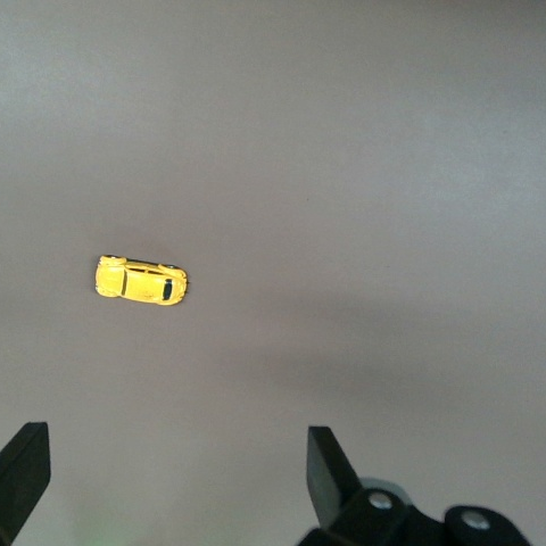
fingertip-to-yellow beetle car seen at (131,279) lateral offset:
left: 7.6 cm
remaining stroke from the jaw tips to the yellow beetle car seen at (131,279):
33.8 cm
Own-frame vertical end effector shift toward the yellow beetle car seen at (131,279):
up
